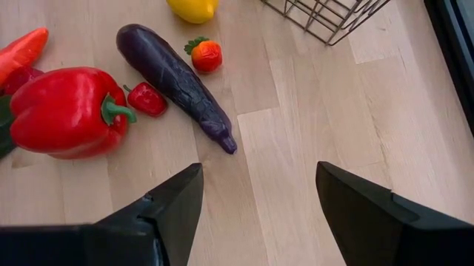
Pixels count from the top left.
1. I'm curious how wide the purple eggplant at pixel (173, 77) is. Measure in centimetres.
3.5 cm
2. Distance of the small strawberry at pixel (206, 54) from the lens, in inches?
9.5 in
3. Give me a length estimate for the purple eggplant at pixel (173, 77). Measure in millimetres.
153 mm
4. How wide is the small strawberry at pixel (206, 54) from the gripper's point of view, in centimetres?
3.2 cm
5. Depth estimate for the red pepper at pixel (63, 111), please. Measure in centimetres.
18.7 cm
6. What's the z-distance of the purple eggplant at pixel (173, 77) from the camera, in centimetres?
22.8 cm
